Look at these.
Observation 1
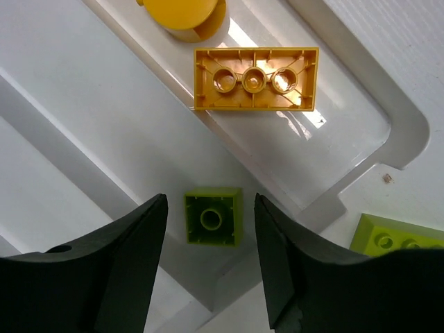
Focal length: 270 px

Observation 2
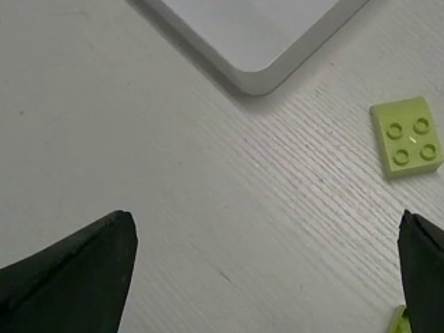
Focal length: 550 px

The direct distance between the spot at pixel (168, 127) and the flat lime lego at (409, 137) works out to one hundred forty-nine millimetres.
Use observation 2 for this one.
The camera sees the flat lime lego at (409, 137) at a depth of three hundred eleven millimetres.
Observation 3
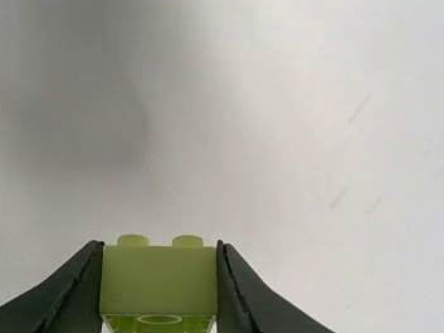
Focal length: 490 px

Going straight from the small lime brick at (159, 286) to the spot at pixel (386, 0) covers one hundred forty-five millimetres.
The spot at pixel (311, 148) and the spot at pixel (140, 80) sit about eighty-eight millimetres from each other.
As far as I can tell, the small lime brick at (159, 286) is one hundred thirty-two millimetres from the camera.
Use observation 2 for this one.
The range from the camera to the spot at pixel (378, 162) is three hundred thirty millimetres.
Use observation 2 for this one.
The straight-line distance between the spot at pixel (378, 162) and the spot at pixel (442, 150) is forty-one millimetres.
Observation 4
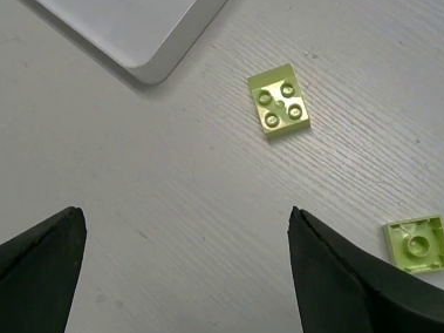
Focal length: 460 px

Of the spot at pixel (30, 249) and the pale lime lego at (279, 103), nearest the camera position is the spot at pixel (30, 249).
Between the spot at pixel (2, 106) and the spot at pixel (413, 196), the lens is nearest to the spot at pixel (413, 196).
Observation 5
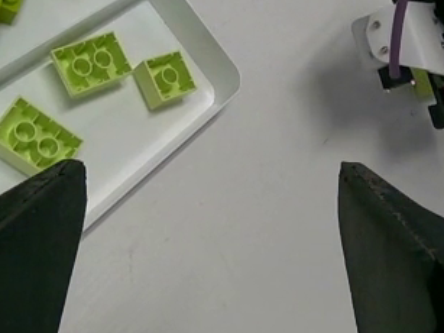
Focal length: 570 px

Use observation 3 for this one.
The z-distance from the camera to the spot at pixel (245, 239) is two hundred sixty-six millimetres.
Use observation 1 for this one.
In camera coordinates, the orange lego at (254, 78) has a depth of one hundred forty-five millimetres.
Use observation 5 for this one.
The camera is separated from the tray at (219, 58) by four hundred seventeen millimetres.
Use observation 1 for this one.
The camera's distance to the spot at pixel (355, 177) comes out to one hundred sixty-three millimetres.
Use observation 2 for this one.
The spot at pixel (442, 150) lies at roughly three hundred twenty-five millimetres from the camera.
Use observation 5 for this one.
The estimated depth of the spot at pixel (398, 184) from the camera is five hundred thirty-three millimetres.
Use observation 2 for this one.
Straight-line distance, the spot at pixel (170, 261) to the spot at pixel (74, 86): one hundred thirty-three millimetres.
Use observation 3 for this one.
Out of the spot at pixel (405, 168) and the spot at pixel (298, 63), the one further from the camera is the spot at pixel (405, 168).
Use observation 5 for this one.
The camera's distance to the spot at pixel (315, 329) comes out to four hundred forty-two millimetres.
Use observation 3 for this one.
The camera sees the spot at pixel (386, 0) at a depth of two hundred two millimetres.
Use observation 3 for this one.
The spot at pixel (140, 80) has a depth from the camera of two hundred two millimetres.
